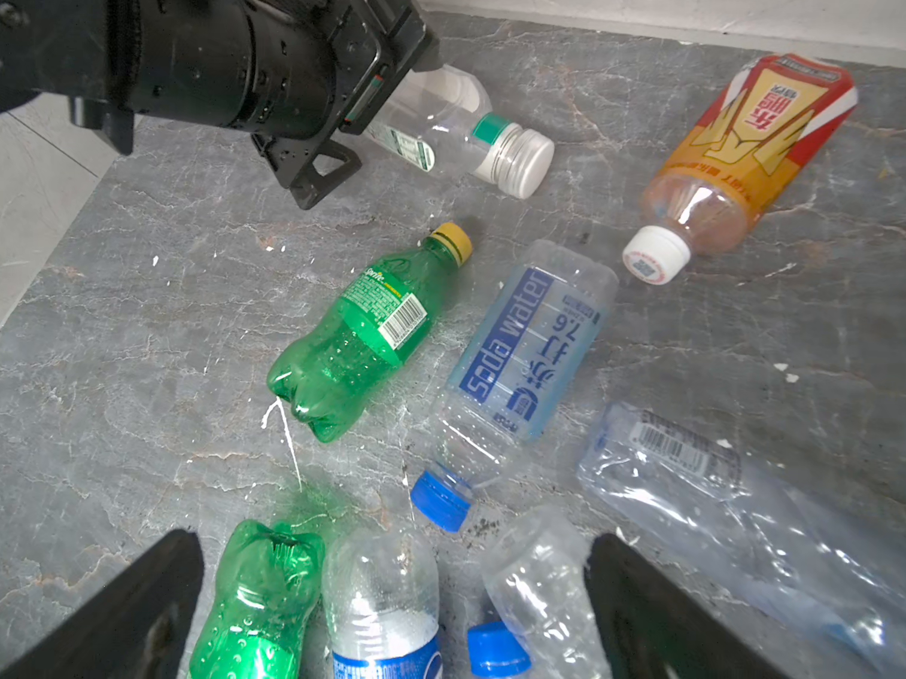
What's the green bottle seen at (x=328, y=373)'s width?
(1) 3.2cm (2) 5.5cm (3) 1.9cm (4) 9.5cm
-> 2
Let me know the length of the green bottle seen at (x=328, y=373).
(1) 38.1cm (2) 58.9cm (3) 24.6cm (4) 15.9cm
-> 4
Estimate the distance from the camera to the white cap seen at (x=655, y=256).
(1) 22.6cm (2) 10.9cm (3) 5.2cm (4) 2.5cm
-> 1
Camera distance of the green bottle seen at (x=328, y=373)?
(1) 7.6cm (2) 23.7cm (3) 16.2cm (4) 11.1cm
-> 2
